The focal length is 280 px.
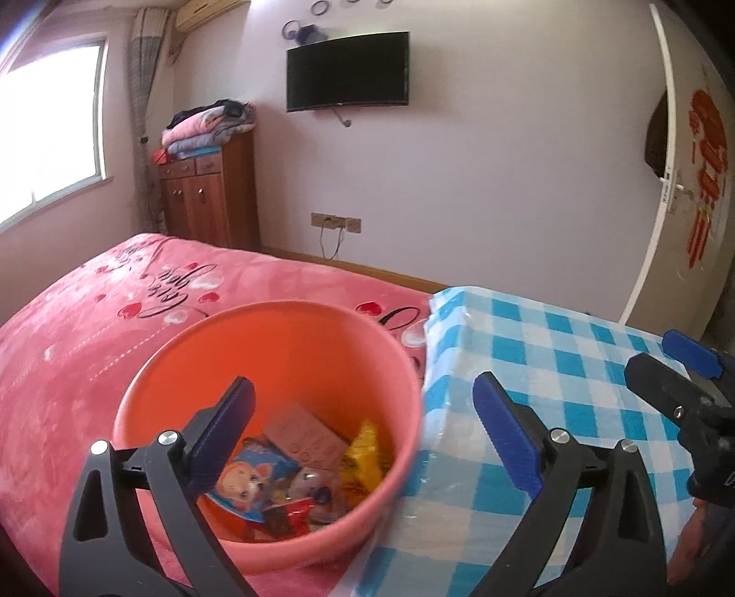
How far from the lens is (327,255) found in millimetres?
1866

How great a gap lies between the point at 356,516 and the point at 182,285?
82.2cm

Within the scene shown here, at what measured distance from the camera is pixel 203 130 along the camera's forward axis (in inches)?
49.27

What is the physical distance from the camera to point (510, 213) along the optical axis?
1262mm

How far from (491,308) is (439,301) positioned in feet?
0.398

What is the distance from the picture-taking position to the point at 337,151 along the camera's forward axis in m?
1.467

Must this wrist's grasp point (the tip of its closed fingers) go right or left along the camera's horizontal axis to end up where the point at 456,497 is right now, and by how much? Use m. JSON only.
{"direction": "right", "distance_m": 0.090}

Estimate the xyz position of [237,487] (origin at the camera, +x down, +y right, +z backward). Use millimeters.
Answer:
(168, -112, -193)

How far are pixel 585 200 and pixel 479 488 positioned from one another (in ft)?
4.823

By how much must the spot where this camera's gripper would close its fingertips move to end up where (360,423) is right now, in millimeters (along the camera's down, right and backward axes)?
(89, -3, -133)

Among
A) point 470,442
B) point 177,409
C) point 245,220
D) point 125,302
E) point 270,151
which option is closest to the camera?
point 177,409

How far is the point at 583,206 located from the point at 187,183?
98.62 inches

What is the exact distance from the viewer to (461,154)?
121.6 centimetres

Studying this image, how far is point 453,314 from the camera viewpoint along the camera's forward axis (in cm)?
46.7

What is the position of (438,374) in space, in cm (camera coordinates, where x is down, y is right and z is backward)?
(10.1, 10.2, -36.0)

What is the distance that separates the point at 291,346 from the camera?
0.867 ft

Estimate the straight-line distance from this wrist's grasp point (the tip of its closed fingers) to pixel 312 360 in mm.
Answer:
148

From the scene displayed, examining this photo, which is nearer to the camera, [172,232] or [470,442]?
[470,442]

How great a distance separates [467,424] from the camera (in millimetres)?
283

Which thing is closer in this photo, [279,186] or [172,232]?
[279,186]

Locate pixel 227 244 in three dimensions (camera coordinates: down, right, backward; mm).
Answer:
(-384, -935, -1762)

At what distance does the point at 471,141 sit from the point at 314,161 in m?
0.918

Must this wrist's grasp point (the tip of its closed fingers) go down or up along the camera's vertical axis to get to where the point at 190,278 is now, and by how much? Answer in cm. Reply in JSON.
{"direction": "up", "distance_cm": 9.8}

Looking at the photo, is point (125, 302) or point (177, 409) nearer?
point (177, 409)

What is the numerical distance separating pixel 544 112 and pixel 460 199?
26.58 inches

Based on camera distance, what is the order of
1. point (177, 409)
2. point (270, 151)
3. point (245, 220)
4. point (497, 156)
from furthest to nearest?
point (245, 220)
point (270, 151)
point (497, 156)
point (177, 409)

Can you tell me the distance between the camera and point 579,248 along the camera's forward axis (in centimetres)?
116.3
